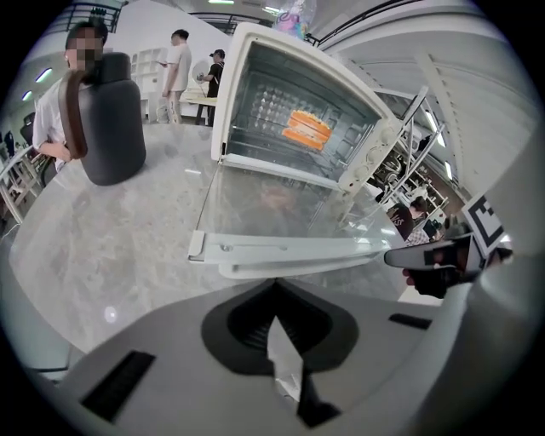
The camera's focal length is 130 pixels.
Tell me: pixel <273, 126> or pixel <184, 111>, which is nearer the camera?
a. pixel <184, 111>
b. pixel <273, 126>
b
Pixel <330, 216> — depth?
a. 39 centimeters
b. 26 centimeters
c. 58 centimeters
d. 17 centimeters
b
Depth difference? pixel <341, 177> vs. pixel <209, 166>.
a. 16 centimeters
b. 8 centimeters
b
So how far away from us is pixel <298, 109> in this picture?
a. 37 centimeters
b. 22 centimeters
a
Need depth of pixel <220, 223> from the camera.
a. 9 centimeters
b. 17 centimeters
b
